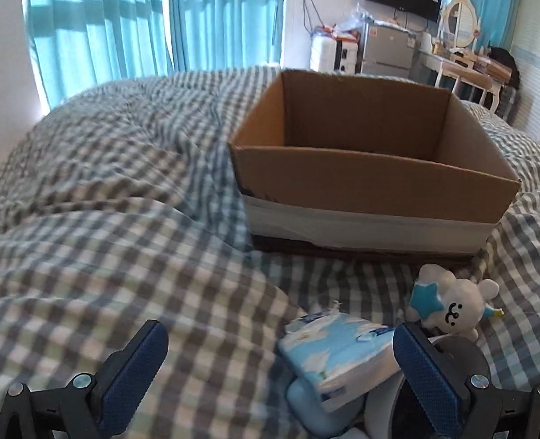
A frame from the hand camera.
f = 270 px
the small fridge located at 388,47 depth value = 1566 mm
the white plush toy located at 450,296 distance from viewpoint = 163 mm
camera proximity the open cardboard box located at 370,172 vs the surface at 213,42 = the open cardboard box located at 370,172
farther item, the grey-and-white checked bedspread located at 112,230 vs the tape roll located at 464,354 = the grey-and-white checked bedspread
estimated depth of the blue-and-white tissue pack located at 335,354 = 131 mm
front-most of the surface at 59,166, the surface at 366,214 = the surface at 366,214
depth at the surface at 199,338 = 139 mm
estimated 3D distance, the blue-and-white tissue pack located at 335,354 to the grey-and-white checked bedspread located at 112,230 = 163 mm
